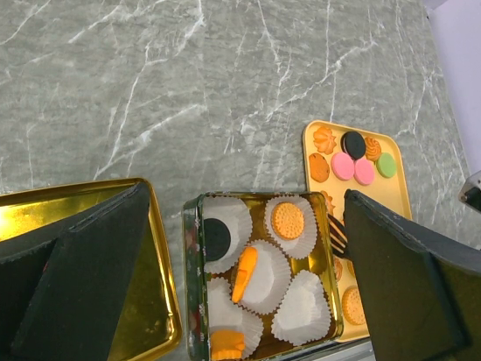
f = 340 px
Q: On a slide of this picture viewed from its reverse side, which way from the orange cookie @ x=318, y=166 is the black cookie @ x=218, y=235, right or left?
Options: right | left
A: right
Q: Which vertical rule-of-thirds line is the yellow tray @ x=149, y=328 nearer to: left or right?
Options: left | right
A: left
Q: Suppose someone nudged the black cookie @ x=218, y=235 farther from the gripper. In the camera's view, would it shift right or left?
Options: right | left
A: left
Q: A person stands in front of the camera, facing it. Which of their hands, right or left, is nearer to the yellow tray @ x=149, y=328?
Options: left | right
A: right
